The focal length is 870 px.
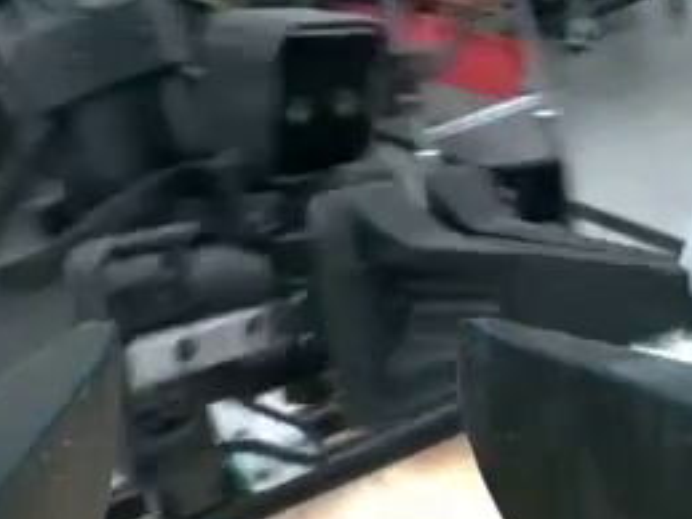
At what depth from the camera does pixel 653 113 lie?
127.88 inches

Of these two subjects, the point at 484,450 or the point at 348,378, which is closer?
the point at 484,450

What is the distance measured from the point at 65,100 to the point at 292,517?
364 millimetres

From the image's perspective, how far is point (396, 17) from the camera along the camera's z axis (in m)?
2.962

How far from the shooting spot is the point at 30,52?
27.5 cm

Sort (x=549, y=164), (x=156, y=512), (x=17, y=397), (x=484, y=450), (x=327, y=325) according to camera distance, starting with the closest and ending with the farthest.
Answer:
(x=17, y=397), (x=484, y=450), (x=327, y=325), (x=549, y=164), (x=156, y=512)

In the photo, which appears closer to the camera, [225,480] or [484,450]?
[484,450]

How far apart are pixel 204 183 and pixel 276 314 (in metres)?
0.067

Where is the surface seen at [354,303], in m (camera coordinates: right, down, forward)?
(0.001, 0.011, 0.216)

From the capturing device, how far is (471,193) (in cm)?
24.3

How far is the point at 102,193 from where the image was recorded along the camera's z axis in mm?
282

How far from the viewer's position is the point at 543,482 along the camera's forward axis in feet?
0.299

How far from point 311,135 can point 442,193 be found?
4.6 centimetres

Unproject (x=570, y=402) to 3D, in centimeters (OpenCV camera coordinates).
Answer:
(2.1, 1.3, 8.8)

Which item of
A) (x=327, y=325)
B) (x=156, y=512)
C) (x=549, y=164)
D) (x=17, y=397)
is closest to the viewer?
(x=17, y=397)

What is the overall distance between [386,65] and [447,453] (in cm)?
37.0

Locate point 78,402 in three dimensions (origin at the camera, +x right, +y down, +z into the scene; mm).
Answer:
(-25, 13, 78)

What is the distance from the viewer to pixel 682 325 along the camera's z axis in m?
0.191

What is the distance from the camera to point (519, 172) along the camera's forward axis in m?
0.306

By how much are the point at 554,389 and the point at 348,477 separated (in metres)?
0.509

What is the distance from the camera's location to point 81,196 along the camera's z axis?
0.285 metres

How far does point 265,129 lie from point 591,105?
3431 millimetres
